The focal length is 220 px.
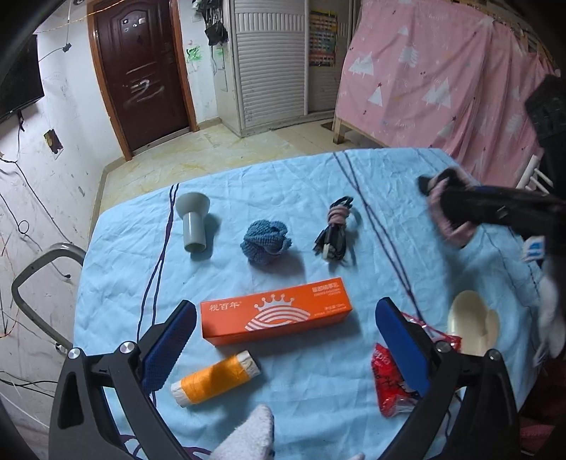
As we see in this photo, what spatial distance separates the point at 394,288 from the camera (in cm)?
15.4

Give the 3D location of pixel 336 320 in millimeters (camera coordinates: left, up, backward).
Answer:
(-34, -53, -133)

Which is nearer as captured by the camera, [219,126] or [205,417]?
[205,417]

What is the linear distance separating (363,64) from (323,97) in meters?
0.976

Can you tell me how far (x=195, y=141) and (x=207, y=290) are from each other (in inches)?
89.37

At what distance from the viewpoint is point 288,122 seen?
2053mm

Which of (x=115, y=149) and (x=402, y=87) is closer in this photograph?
(x=402, y=87)

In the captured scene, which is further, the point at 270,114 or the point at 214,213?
the point at 270,114

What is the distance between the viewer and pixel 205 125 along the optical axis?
2172 mm

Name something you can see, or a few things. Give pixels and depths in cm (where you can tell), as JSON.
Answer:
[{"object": "light-blue sheet", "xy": [290, 184], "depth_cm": 23.0}, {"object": "crumpled red wrapper", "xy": [389, 381], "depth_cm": 9.9}, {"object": "blue knitted ball", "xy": [265, 241], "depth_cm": 15.1}, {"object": "bundled black cable", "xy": [334, 233]}, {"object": "orange carton", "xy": [276, 314], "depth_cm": 12.0}, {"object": "cream lid-like dish", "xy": [474, 322]}]

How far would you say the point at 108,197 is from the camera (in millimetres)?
1464

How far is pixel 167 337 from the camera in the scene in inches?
2.98

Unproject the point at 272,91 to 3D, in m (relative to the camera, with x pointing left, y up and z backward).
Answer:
(0.116, 1.404, -1.705)

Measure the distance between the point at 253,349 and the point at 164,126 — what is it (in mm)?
2640

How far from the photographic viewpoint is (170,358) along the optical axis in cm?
7.5

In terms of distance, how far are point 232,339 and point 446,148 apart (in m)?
1.485

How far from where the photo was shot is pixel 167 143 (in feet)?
6.575

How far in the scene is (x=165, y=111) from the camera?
1.830 meters
